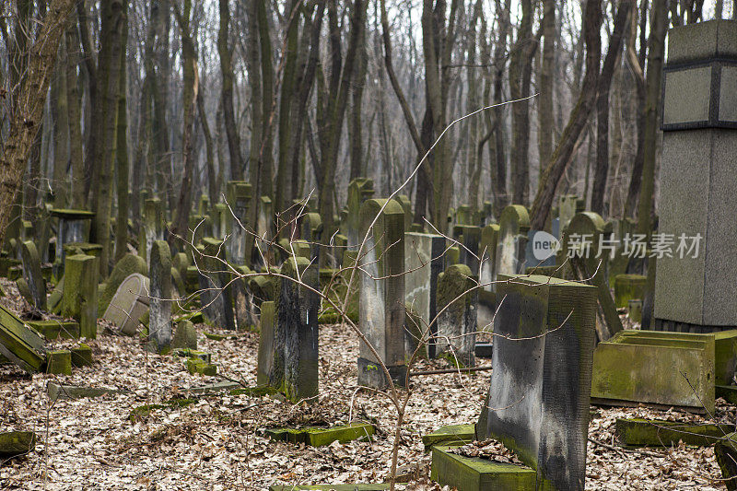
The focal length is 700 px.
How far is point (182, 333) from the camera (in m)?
8.109
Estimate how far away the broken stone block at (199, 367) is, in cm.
715.6
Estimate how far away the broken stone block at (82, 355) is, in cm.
693.4
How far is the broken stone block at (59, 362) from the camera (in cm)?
650.8
